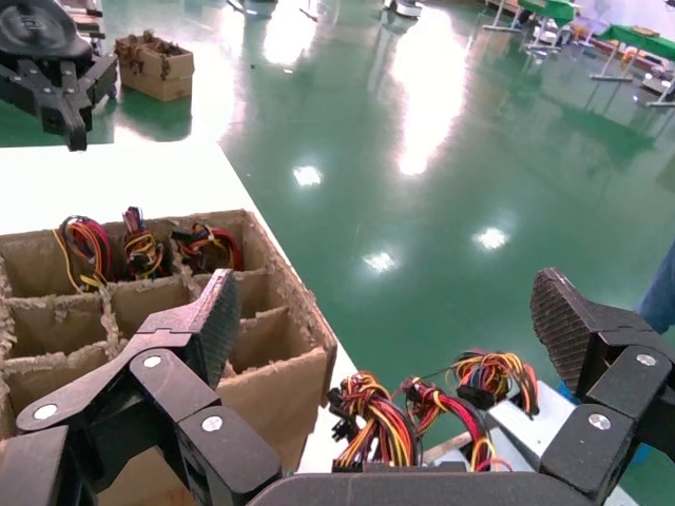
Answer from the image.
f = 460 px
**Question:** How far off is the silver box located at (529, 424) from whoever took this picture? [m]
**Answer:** 0.41

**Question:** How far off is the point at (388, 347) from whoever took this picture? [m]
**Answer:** 1.91

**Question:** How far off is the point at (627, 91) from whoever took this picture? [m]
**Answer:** 6.06

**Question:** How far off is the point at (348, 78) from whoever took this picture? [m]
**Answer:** 4.18

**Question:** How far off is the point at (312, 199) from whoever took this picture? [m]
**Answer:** 2.62

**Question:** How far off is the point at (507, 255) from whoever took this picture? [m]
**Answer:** 2.59

